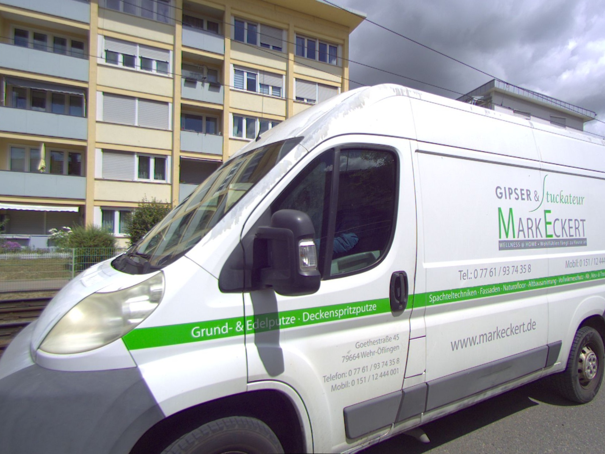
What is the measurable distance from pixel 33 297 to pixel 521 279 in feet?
32.9

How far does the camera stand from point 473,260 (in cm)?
247

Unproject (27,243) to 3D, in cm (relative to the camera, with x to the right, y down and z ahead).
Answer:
(-1072, 60, 1490)

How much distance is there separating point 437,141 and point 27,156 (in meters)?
20.6

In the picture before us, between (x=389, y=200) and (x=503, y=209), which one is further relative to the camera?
(x=503, y=209)

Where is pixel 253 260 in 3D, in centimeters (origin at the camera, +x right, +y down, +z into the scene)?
(-32, 22, 248)

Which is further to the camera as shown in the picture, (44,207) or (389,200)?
(44,207)

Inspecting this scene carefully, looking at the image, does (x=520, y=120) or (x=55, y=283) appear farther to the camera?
(x=55, y=283)

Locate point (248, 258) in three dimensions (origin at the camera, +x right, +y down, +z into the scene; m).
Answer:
(-0.37, 0.21, 2.58)

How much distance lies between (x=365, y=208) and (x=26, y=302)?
946 centimetres

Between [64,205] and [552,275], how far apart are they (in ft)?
62.5

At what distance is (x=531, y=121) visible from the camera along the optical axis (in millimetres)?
3156

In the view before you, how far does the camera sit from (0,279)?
36.9ft

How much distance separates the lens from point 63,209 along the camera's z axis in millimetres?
18141

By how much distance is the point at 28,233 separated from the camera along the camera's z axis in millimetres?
16609

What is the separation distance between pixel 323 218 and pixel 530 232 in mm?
1967

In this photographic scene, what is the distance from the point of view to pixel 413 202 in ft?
9.31

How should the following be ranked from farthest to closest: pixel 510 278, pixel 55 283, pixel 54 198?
pixel 54 198, pixel 55 283, pixel 510 278

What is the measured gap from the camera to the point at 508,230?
8.88 feet

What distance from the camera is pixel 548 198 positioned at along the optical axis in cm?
303

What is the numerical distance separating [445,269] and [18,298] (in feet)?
32.1

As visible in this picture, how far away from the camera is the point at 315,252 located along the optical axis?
2076 mm

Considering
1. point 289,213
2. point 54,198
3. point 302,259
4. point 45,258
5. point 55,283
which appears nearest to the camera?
point 302,259
